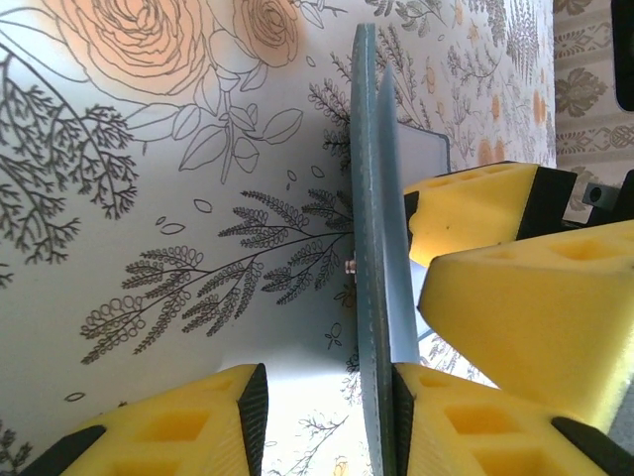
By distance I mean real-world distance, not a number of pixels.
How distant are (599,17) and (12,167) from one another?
696 mm

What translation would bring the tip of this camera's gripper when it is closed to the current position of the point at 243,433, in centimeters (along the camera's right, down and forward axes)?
(-1.6, 0.1, -2.4)

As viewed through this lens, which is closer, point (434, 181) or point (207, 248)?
point (207, 248)

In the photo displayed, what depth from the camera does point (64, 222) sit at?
0.07m

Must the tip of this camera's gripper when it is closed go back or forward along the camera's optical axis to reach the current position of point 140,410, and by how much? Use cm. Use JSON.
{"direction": "back", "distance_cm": 2.5}

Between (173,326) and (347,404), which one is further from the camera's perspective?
(347,404)

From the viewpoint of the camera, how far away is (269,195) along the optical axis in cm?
11.6

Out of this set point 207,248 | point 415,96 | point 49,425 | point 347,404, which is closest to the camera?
point 49,425

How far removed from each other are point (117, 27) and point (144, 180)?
0.107 ft

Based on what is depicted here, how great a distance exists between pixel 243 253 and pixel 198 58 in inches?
2.04

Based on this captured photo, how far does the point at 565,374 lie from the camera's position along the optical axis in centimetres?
6.6

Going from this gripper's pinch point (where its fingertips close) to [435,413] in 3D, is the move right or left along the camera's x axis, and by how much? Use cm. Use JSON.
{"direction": "right", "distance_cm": 1.8}

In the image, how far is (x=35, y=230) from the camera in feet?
0.23

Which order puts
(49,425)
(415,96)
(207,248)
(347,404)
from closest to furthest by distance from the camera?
1. (49,425)
2. (207,248)
3. (347,404)
4. (415,96)

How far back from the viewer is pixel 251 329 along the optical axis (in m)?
0.11

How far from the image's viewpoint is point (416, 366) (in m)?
0.09

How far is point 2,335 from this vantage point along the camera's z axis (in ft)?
0.22

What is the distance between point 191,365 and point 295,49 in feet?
0.33

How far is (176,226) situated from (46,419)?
46 millimetres

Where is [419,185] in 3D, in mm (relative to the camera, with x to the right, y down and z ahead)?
(39, -21, 154)

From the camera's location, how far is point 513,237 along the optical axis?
0.490ft

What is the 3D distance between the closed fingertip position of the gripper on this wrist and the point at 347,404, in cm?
6.4

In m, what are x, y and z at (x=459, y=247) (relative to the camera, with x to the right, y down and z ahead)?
(0.053, 0.003, 0.149)

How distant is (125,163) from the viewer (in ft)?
0.27

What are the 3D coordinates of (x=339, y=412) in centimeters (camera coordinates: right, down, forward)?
(0.7, 6.5, 14.5)

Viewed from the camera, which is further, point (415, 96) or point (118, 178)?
point (415, 96)

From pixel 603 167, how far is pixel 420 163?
51.1cm
